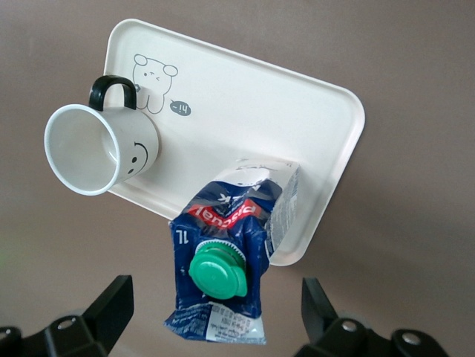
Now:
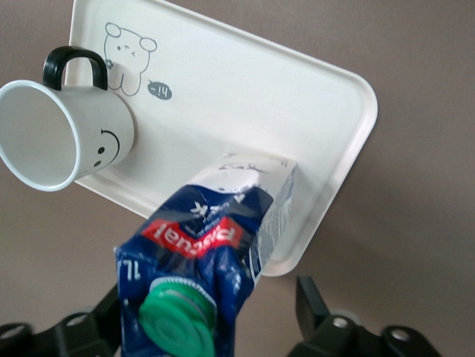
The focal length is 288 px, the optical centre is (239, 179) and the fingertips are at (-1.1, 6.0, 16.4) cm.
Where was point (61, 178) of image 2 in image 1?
[101, 184]
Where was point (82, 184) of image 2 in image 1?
[113, 191]
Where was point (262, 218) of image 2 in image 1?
[274, 203]
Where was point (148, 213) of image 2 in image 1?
[171, 215]
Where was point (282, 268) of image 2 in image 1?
[291, 258]
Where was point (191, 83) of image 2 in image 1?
[207, 101]
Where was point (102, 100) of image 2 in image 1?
[134, 118]
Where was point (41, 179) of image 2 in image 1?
[84, 185]
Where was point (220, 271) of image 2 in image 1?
[248, 233]
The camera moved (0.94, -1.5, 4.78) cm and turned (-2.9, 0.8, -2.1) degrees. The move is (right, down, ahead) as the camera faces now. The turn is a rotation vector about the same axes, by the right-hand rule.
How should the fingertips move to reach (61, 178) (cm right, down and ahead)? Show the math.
Same point in image 1: (101, 184)
Lens distortion: small
Without the rotation = (101, 184) rotated by (2.9, -0.8, 2.1) degrees = (96, 164)
Parallax in x = 96 - 61 = 35 px
Pixels from centre = 96 - 239 = -143 px
Depth = (focal length · move right - pixels from centre · move ahead) / parallax = (288 · 0.94 - (-143) · 4.78) / 35 = (270.72 - (-683.54)) / 35 = 954.26 / 35 = 27.3 cm
Right of the camera = (x - centre x) · depth / focal length = (61 - 239) · 27.3 / 288 = -16.9 cm
Down from the camera = (y - centre y) · depth / focal length = (178 - 179) · 27.3 / 288 = -0.1 cm
Offset = (right, down, depth) - fingertips = (-16.9, -0.1, 27.3) - (-1.1, 6.0, 16.4) = (-15.8, -6.1, 10.9) cm
If I closed now, would that point be between the fingertips? no
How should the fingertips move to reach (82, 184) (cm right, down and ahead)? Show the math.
Same point in image 1: (113, 191)
Lens distortion: small
Without the rotation = (113, 191) rotated by (2.9, -0.8, 2.1) degrees = (108, 172)
Parallax in x = 108 - 82 = 26 px
Pixels from centre = 108 - 239 = -131 px
Depth = (focal length · move right - pixels from centre · move ahead) / parallax = (288 · 0.94 - (-131) · 4.78) / 26 = (270.72 - (-626.18)) / 26 = 896.9 / 26 = 34.5 cm
Right of the camera = (x - centre x) · depth / focal length = (82 - 239) · 34.5 / 288 = -18.8 cm
Down from the camera = (y - centre y) · depth / focal length = (184 - 179) · 34.5 / 288 = 0.6 cm
Offset = (right, down, depth) - fingertips = (-18.8, 0.6, 34.5) - (-1.1, 6.0, 16.4) = (-17.7, -5.4, 18.1) cm
If I closed now, would that point be between the fingertips? no
